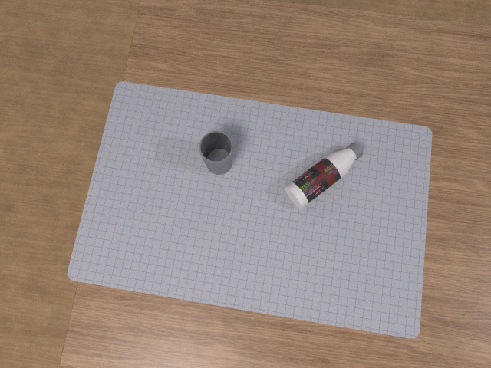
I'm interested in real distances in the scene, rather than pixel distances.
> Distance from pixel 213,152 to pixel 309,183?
19.2 centimeters
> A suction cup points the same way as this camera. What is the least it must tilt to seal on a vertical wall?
76 deg
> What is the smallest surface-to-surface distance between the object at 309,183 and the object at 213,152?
10.7 centimeters
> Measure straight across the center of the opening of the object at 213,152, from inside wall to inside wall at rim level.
5.3 centimeters
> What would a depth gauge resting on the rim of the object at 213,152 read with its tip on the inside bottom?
8.1 centimeters
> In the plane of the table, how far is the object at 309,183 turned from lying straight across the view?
37 deg
